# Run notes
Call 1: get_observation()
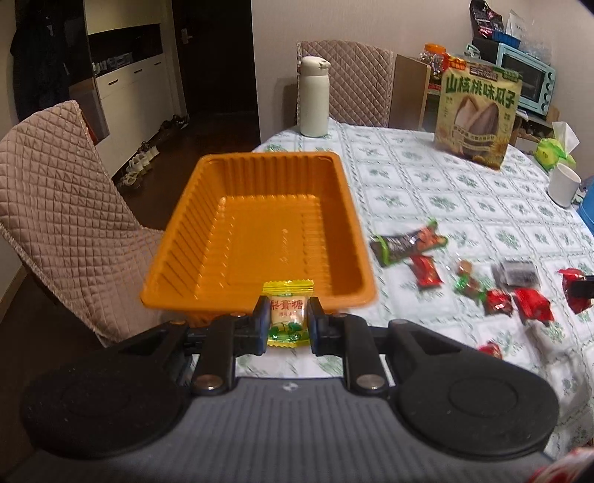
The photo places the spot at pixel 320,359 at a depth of 24.6 centimeters.
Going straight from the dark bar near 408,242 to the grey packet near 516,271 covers 16.9 centimeters.
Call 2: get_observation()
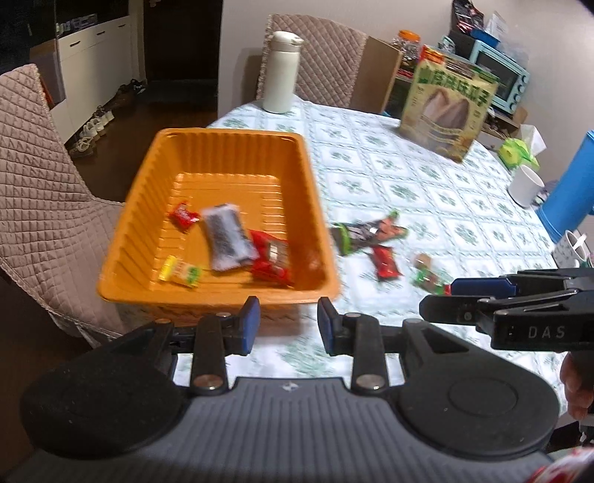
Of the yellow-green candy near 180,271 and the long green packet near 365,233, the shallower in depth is the yellow-green candy.
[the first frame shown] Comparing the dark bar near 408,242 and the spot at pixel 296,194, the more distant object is the spot at pixel 296,194.
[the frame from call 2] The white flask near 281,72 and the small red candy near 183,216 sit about 38.6 centimeters from each other.
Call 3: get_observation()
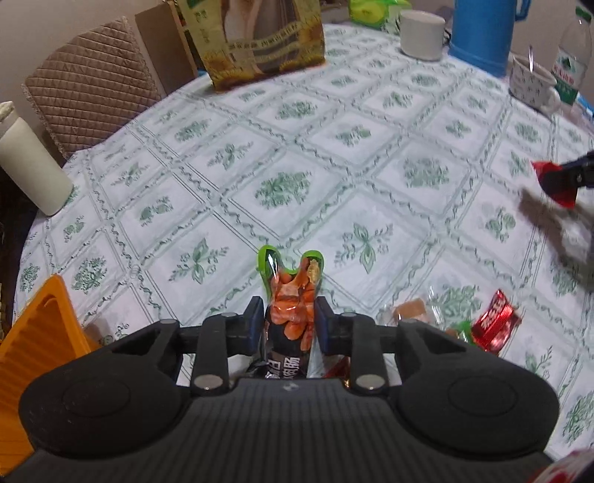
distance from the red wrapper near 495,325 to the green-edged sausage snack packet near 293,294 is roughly 13.9 centimeters
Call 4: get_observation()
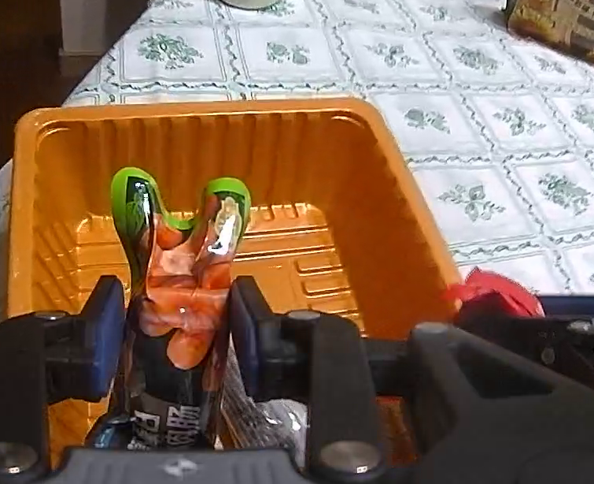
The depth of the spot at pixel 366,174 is 34.6 centimeters.
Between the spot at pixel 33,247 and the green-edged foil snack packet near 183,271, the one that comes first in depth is the green-edged foil snack packet near 183,271.
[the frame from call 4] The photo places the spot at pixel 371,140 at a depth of 34.3 centimeters.
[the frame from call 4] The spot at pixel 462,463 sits 6.5 centimeters from the camera.
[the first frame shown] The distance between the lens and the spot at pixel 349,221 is 29.6 centimeters.
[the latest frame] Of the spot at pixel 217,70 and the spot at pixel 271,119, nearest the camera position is the spot at pixel 271,119.
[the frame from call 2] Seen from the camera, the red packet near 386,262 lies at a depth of 32.4 centimeters.
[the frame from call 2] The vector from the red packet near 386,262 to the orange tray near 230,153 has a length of 26.5 centimeters.
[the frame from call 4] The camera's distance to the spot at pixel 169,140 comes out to 32.2 centimeters.
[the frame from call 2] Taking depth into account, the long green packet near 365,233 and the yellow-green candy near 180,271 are 22.9 centimeters apart.
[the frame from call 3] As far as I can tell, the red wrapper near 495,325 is 14.0 centimeters from the camera.
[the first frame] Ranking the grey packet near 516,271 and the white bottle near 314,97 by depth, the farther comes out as the white bottle.
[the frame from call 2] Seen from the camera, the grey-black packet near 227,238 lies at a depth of 30.1 centimeters.
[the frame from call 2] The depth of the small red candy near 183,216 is 32.0 centimeters.
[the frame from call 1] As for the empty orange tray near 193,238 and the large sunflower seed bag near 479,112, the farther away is the large sunflower seed bag.
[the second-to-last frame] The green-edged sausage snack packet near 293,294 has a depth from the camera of 15.3 centimeters.
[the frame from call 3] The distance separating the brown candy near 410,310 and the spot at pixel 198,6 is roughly 40.0 centimeters.
